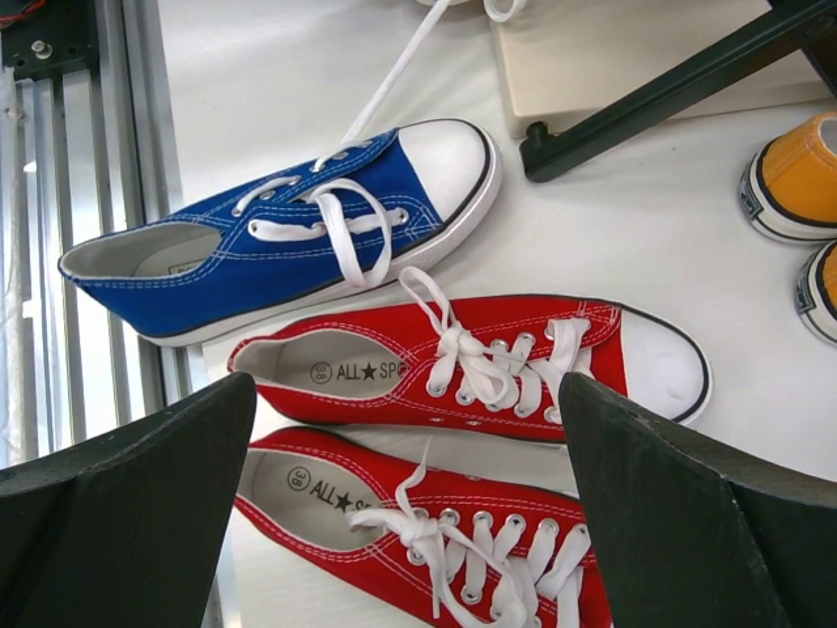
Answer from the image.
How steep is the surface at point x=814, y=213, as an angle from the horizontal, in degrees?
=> 78
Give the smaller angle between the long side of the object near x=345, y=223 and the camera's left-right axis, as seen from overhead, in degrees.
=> 25
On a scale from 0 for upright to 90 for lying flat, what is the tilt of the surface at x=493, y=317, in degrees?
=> 60
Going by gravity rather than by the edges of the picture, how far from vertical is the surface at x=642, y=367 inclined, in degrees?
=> 85
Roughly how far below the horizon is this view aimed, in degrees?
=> 74
